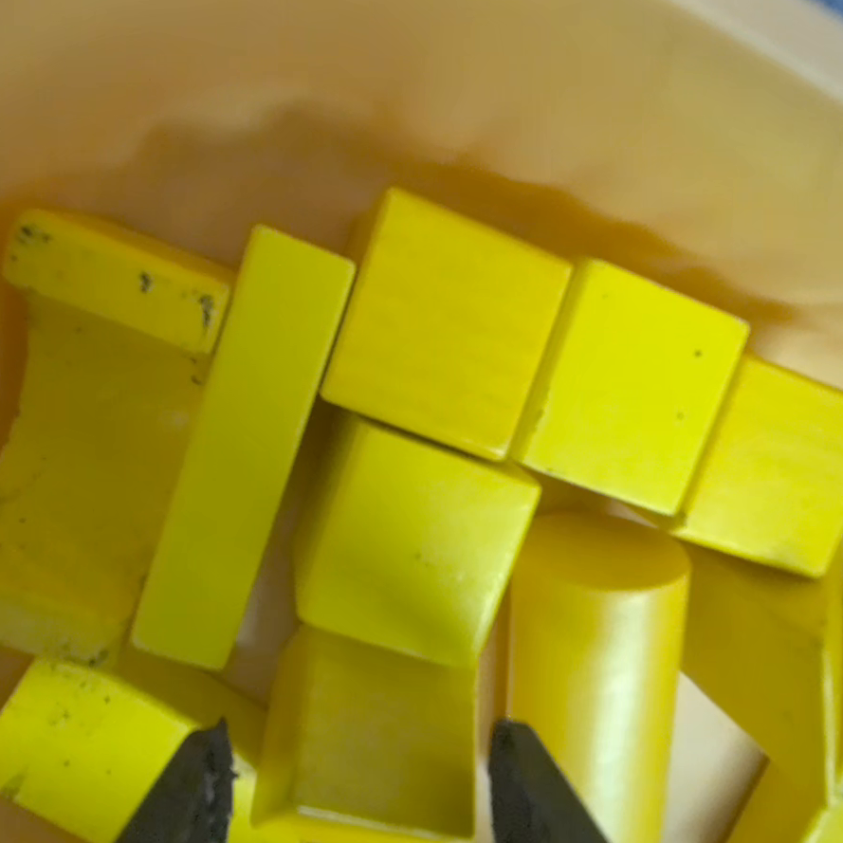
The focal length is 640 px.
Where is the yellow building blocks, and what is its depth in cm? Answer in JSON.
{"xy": [444, 325], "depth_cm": 9.1}
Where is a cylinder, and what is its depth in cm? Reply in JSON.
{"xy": [595, 650], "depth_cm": 10.4}
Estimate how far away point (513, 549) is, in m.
0.098
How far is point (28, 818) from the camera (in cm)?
12.1
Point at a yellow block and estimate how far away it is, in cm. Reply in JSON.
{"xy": [365, 750], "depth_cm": 9.6}
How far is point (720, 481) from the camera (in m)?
0.101
